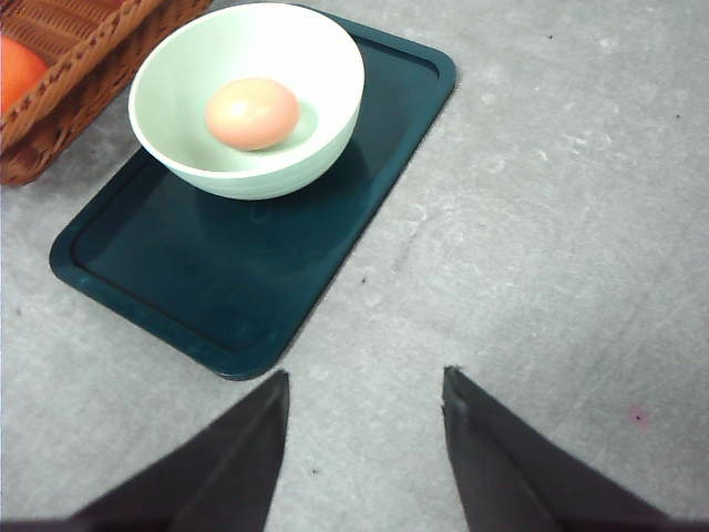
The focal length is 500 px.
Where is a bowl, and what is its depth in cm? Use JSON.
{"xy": [284, 43], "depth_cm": 32.0}
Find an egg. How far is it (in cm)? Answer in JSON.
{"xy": [252, 113], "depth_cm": 30.0}
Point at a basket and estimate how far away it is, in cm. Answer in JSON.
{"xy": [94, 43], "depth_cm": 31.5}
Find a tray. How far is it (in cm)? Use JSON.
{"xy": [219, 276], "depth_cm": 29.8}
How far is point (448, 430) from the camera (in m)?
0.115
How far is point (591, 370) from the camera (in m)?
0.265
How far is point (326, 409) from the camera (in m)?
0.264
